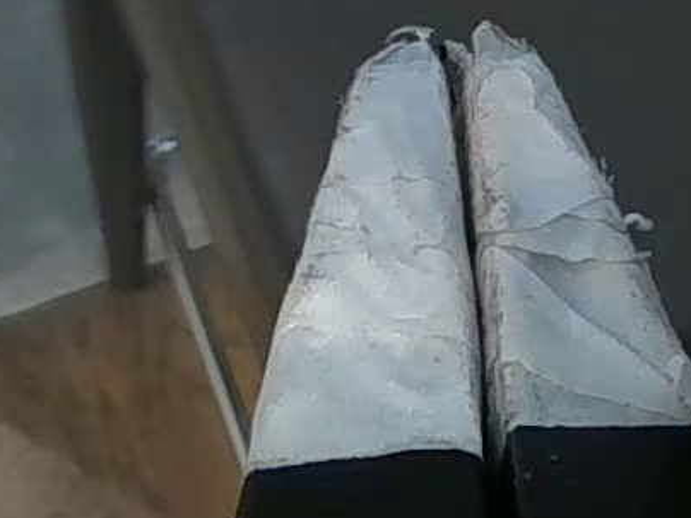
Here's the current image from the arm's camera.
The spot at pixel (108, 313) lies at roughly 34.3 inches from the camera.
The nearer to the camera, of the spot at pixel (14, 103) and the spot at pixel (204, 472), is the spot at pixel (204, 472).
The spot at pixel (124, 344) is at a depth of 33.9 inches.
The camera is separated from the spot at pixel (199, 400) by 33.4 inches.
